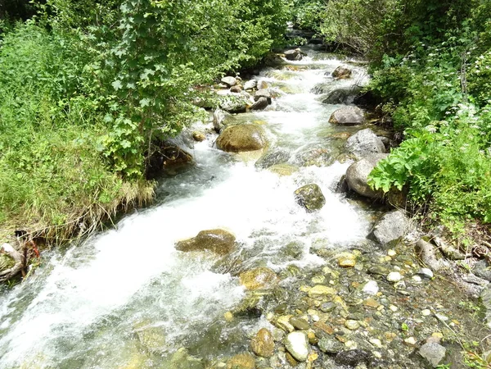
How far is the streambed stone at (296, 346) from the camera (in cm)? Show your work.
Endpoints: (298, 331), (298, 361)
Real size ~ 32.6 cm
Apparent size = 361 - 331 = 30 px
Focal length ~ 320 px
Distance from the camera = focal length * real size / apparent size = 320 * 32.6 / 30 = 347.7 cm
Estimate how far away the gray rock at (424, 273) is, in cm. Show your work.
Endpoints: (416, 272), (433, 275)
Real size ~ 23.1 cm
Apparent size = sqrt((433 - 416)**2 + (275 - 272)**2) = 17 px
Distance from the camera = focal length * real size / apparent size = 320 * 23.1 / 17 = 434.8 cm
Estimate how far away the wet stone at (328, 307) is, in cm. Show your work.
Endpoints: (320, 309), (335, 304)
Real size ~ 19.9 cm
Apparent size = sqrt((335 - 320)**2 + (309 - 304)**2) = 16 px
Distance from the camera = focal length * real size / apparent size = 320 * 19.9 / 16 = 398.0 cm
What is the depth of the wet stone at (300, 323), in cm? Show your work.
Endpoints: (290, 322), (309, 325)
Real size ~ 23.0 cm
Apparent size = sqrt((309 - 290)**2 + (325 - 322)**2) = 19 px
Distance from the camera = focal length * real size / apparent size = 320 * 23.0 / 19 = 387.4 cm
